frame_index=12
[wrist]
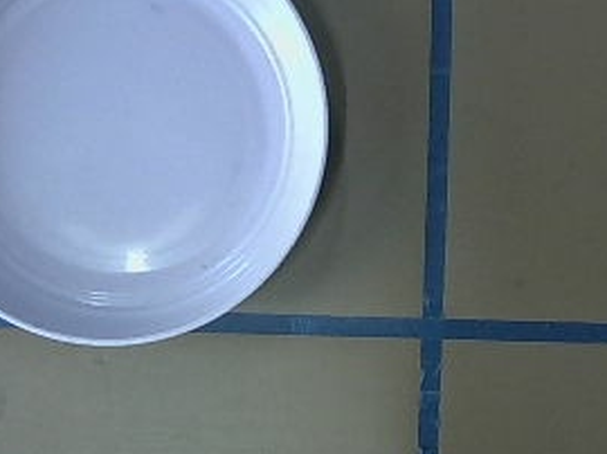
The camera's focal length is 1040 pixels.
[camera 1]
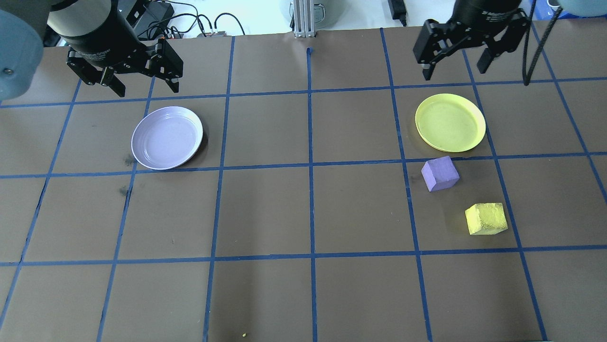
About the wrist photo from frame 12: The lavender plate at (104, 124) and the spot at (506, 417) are 23.5 cm apart.
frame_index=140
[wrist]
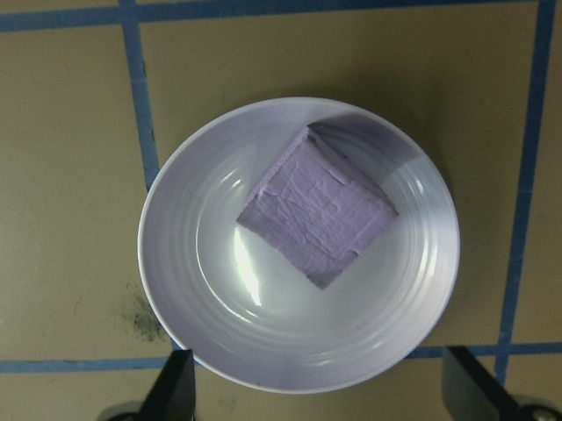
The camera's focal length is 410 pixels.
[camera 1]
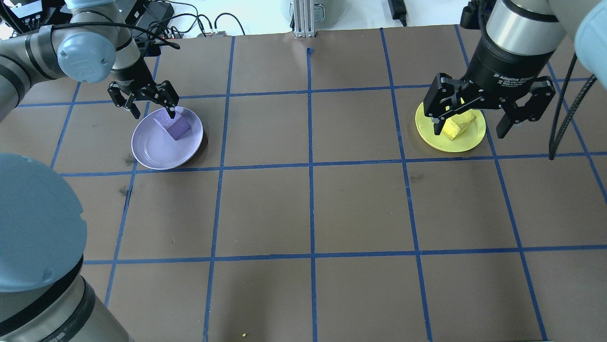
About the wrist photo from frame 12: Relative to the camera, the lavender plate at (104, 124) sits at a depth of 49.6 cm.
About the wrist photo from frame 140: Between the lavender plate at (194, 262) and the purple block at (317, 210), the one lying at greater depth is the lavender plate.
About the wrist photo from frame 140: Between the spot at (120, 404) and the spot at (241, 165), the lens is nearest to the spot at (241, 165).
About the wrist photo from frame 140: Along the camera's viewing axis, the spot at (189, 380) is 13.7 cm out.
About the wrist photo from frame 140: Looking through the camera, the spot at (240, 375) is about 27.9 cm away.
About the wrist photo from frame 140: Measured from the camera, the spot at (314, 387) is 28.0 cm away.
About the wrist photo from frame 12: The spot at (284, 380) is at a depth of 49.3 cm.
